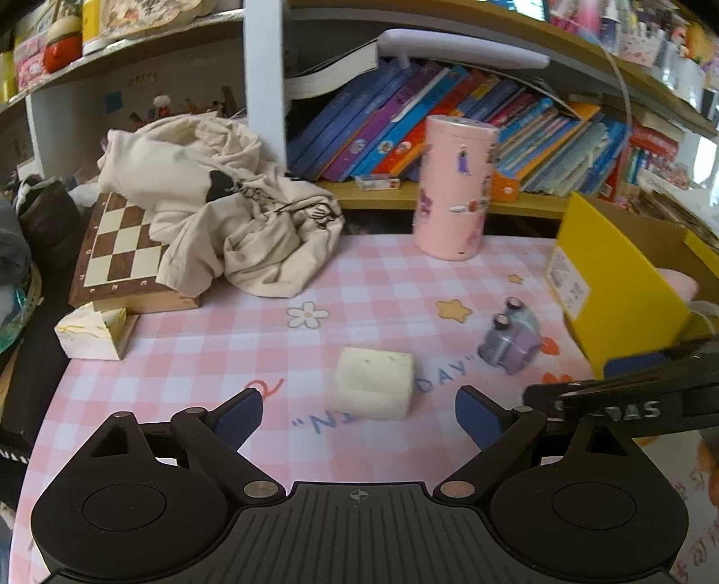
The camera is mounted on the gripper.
Input: Suppose the image is cut down the middle and the two halves trade places. Would the small cream box seen at (92, 333) then sit in the left-hand half?
Output: no
Input: Which side edge, right or left, would the small cream box seen at (92, 333) leave the frame through if it took the longest horizontal path out?
Output: right
Input: Taking x to grow rightward, would the offset dx = x_centre - x_object for the chessboard seen at (122, 252) be negative or positive?
Output: positive
Input: If the chessboard seen at (122, 252) were shoved to the left across the picture, would it head toward the middle or the edge?
Output: the edge
Input: Placing a thin print of this photo face up on a lightbox and looking down, which side would the crumpled beige cloth seen at (225, 211) appear on: right or left?
Output: left
Input: For the longest reach from an image edge to the crumpled beige cloth seen at (225, 211), should the arm enter from the right or left edge?
Output: right
